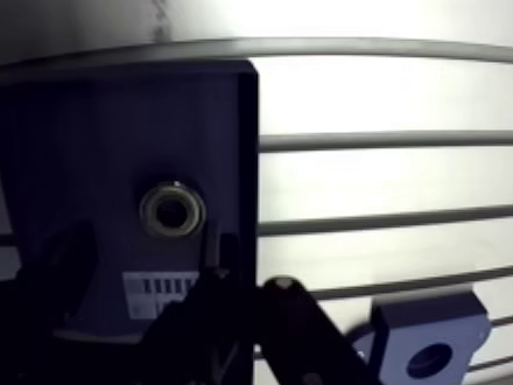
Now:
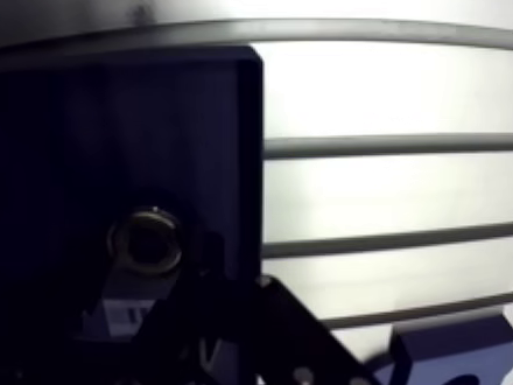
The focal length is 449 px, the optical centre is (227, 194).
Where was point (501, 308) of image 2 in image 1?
[471, 285]
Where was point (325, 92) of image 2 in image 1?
[310, 97]
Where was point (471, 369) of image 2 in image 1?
[444, 338]
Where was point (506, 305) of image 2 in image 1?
[476, 282]
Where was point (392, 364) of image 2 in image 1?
[372, 333]
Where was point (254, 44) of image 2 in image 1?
[252, 59]
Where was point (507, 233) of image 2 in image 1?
[473, 218]
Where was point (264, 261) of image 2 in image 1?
[259, 239]
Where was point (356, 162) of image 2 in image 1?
[336, 155]
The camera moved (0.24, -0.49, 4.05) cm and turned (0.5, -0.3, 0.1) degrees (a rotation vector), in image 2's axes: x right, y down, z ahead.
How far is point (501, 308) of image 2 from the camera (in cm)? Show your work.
In image 1: (471, 285)
Lens distortion: too large to triangulate
Depth by eye ≈ 23.3 cm
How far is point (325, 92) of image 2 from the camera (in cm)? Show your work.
In image 1: (310, 97)
Lens distortion: small
Corrected for the turn = (310, 97) rotated by (-0.5, 0.3, -0.1) degrees = (312, 101)
Shift in x = 312 − 325 = -13 px
Pixels from centre = 312 − 227 = 85 px
Depth = (focal length × move right − pixels from centre × move ahead) / shift = (449 × 0.24 − 85 × 4.05) / (-13) = (107.76 − 344.25) / (-13) = -236.49 / (-13) = 18.2 cm
